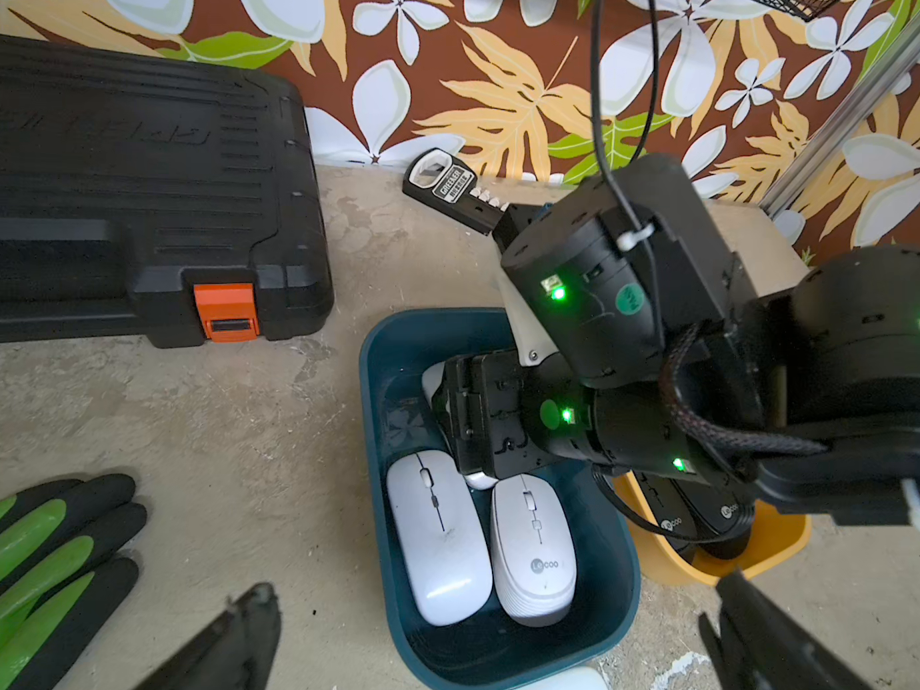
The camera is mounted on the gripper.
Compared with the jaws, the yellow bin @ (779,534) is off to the right.
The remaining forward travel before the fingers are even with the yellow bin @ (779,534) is 0.21 metres.
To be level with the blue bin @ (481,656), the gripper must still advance 0.12 metres.
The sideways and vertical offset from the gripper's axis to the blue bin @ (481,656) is 0.02 metres left and 0.21 metres down.
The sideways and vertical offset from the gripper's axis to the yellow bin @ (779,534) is 0.23 metres right and 0.21 metres down.
